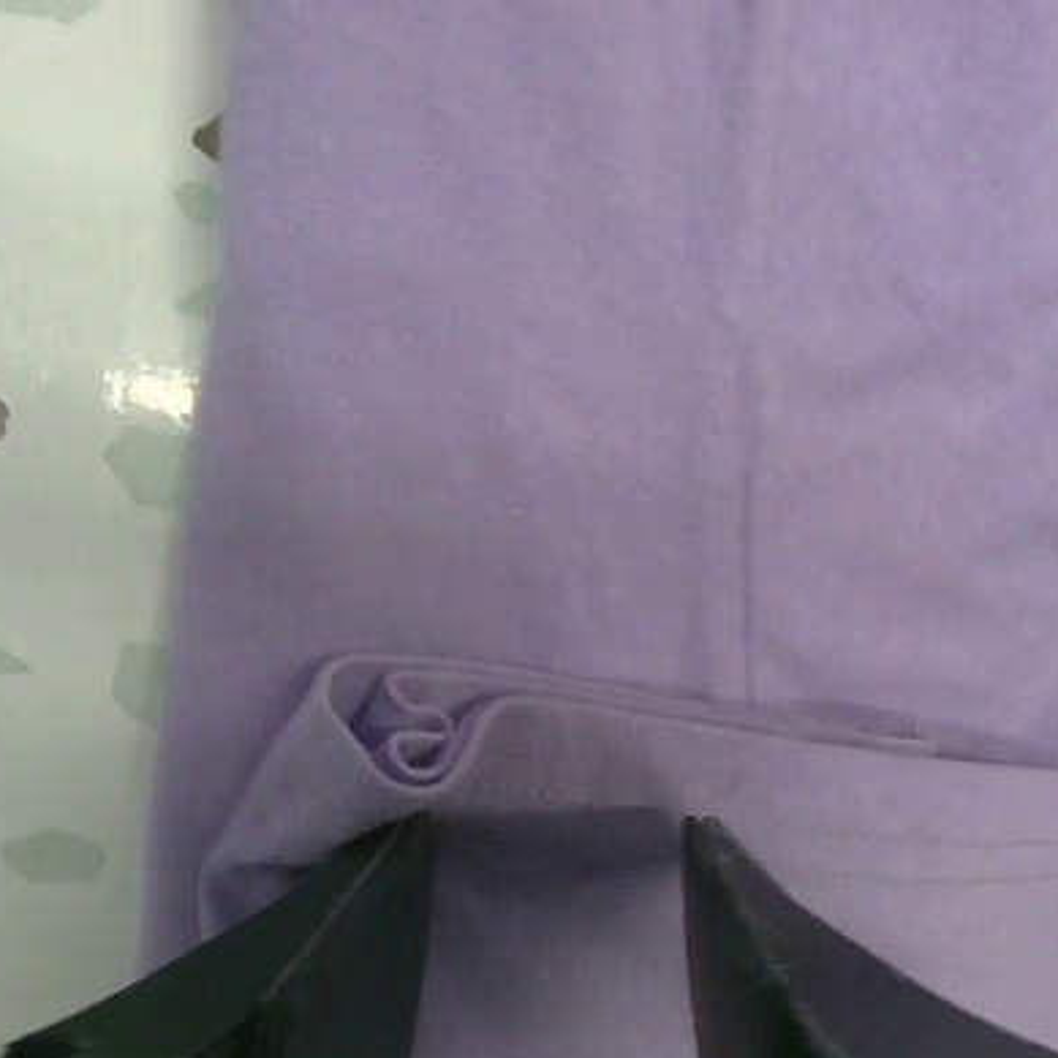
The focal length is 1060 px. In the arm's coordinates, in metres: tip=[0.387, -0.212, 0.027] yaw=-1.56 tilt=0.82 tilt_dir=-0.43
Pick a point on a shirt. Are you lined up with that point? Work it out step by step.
Shirt: at (811, 409)
Where the gripper would land if lowered straight down: (535, 825)
Error right in the image ≈ 0.046 m
Error up in the image ≈ 0.062 m
Image right, in the arm's axes = (cos(yaw), sin(yaw)) = (cos(-1.56), sin(-1.56)) = (0.011, -1.000)
Image up, in the arm's axes = (-sin(yaw), cos(yaw)) = (1.000, 0.011)
Move = error right × image right + error up × image up = 0.046 × (0.011, -1.000) + 0.062 × (1.000, 0.011) = (0.063, -0.045) m
New position = tip + move = (0.387, -0.212) + (0.063, -0.045) = (0.450, -0.257) m
Length of the move = √(0.063² + (-0.045)²) = 0.077 m
Lined up (within 0.02 m)? 0.077 ≥ 0.02, so no
